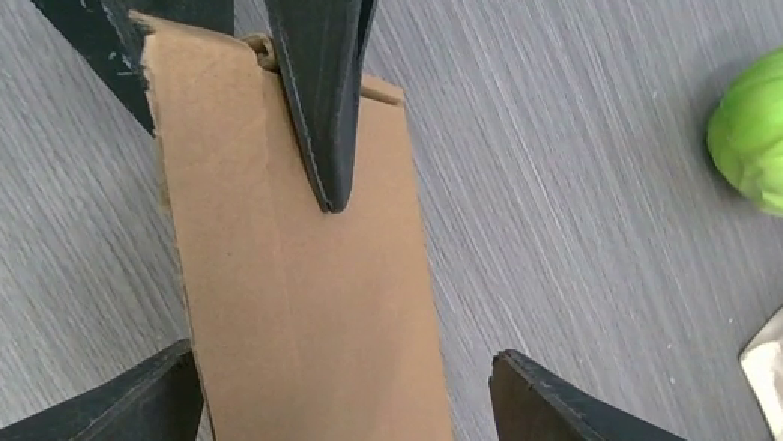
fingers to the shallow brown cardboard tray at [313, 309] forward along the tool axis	1.1 cm
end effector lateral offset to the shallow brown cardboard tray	0.9 cm to the left
